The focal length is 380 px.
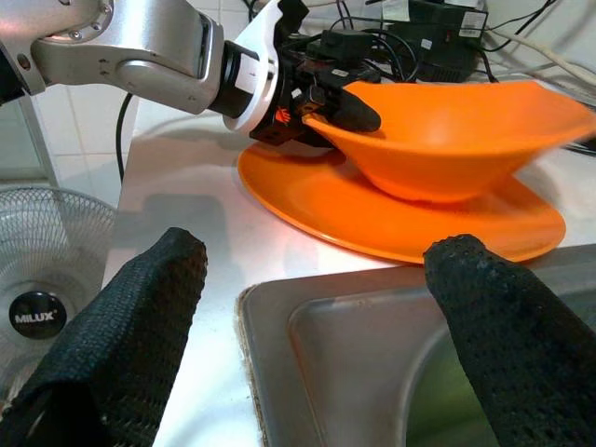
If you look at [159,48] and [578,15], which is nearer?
[159,48]

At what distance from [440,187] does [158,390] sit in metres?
0.203

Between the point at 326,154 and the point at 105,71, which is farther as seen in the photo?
the point at 326,154

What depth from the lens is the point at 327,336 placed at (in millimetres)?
161

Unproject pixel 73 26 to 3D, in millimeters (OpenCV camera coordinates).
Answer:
(-115, -99, 190)

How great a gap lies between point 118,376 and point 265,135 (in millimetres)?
226

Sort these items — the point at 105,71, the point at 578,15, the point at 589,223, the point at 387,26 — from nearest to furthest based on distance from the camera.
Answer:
the point at 105,71 → the point at 589,223 → the point at 578,15 → the point at 387,26

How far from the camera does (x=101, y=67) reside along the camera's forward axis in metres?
0.208

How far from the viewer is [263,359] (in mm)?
147

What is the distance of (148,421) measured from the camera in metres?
0.066

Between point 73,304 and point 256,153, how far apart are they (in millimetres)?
633

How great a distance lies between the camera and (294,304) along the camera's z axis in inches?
6.86

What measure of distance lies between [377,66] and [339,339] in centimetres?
51.0

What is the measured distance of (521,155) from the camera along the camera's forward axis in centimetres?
19.1

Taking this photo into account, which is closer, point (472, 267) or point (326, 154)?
point (472, 267)

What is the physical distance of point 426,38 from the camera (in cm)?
58.8

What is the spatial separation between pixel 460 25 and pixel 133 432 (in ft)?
2.171

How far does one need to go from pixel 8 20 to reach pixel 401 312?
233 millimetres

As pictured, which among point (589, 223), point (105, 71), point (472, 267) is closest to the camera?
point (472, 267)

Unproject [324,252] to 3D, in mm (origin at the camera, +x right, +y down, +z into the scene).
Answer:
(16, 19, 215)

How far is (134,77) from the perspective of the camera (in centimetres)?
21.2

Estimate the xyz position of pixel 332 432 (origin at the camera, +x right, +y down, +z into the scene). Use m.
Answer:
(0.012, 0.073, 0.127)

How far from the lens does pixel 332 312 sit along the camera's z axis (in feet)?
0.569
